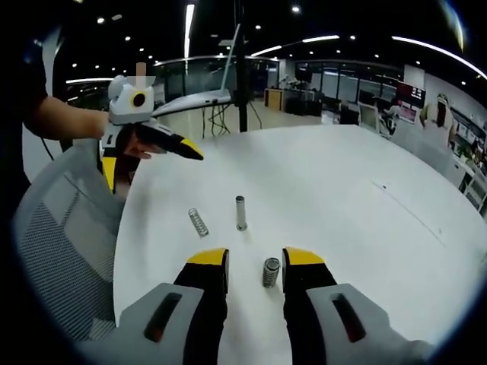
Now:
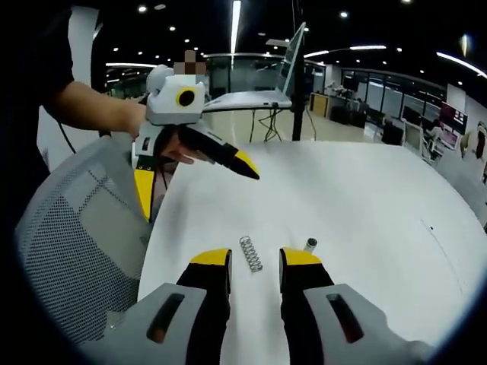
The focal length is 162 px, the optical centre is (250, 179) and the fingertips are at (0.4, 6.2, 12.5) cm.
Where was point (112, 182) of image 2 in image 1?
[85, 185]
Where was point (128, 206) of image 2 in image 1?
[99, 207]
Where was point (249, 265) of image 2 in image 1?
[198, 232]
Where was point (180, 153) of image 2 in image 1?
[139, 150]
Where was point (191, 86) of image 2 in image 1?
[142, 90]
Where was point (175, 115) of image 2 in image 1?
[131, 115]
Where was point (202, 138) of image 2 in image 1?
[154, 132]
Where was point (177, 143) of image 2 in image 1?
[135, 140]
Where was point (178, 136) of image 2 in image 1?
[136, 134]
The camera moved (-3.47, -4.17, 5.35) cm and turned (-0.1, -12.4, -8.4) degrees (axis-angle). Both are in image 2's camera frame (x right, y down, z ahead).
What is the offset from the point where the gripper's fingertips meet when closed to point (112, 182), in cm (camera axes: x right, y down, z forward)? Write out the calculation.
In image 1: (85, 185)
Lens distortion: too large to triangulate
Depth by eye ≈ 18.8 cm
Right of the camera ≈ -22.0 cm
Down from the camera ≈ 0.6 cm
From the fingertips = (right, down, depth) - fingertips = (-22.0, 0.6, 18.8) - (0.4, 6.2, 12.5) = (-22.4, -5.6, 6.3) cm
Between the fingers? no
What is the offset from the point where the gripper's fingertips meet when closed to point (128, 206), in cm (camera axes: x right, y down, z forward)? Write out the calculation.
In image 1: (99, 207)
Lens distortion: too large to triangulate
Depth by eye ≈ 20.9 cm
Right of the camera ≈ -20.2 cm
Down from the camera ≈ 4.6 cm
From the fingertips = (right, down, depth) - fingertips = (-20.2, 4.6, 20.9) - (0.4, 6.2, 12.5) = (-20.6, -1.6, 8.4) cm
Between the fingers? no
